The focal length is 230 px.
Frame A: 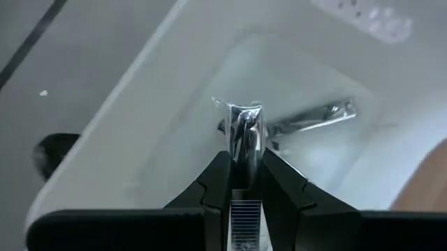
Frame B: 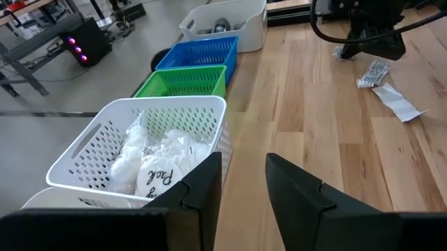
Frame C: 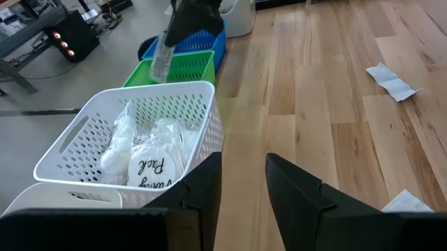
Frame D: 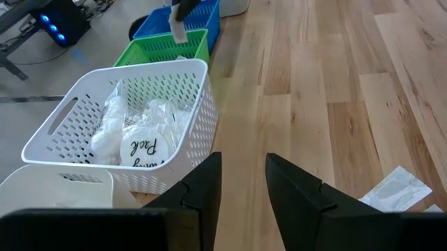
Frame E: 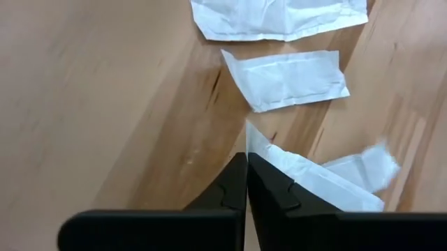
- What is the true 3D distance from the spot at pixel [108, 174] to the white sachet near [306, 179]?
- 9.9 cm
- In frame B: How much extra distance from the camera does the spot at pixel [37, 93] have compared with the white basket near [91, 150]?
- 262.0 cm
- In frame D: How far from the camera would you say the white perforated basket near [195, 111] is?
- 22.5 cm
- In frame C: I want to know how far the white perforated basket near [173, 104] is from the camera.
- 31.4 cm
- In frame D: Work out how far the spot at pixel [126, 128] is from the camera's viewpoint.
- 26.2 cm
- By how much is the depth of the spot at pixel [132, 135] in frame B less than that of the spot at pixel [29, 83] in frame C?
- 251.7 cm
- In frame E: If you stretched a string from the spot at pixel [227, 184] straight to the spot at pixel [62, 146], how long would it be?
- 6.4 cm
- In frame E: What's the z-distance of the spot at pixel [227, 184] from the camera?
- 7.2 cm
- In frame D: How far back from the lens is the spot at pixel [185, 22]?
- 49.1 cm
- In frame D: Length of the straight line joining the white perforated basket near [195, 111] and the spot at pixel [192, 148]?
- 3.7 cm
